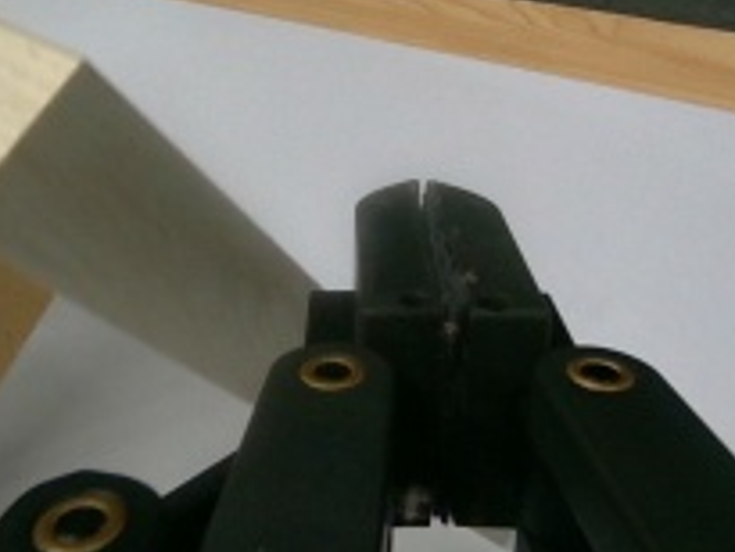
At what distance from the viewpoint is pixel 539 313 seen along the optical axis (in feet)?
0.260

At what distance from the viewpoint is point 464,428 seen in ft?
0.269

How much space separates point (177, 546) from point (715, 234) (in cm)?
27.8

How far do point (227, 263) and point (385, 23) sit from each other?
0.412m

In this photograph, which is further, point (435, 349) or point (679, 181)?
point (679, 181)

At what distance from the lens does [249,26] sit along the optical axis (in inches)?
18.29

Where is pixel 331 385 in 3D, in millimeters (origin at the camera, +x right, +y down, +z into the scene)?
(-3, 10, 72)

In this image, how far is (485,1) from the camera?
1.556 ft

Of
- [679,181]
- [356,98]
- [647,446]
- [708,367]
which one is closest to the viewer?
[647,446]

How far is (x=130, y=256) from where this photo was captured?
87mm

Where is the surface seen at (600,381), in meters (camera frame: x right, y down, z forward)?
(0.021, 0.010, 0.073)

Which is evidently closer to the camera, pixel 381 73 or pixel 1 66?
pixel 1 66

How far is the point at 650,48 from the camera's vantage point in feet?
1.359

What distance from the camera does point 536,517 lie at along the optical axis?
79 mm

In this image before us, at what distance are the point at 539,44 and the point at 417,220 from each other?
0.367 meters

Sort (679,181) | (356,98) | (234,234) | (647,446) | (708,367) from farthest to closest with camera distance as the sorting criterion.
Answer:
(356,98) → (679,181) → (708,367) → (234,234) → (647,446)

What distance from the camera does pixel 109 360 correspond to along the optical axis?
299 mm

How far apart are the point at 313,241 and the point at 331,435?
0.863ft

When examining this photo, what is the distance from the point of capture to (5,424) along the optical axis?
0.939 feet

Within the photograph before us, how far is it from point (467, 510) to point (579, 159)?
0.276 metres

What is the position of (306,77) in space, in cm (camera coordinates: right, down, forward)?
(-3.3, -10.9, 41.7)

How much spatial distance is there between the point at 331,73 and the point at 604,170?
0.525 ft

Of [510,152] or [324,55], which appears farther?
[324,55]
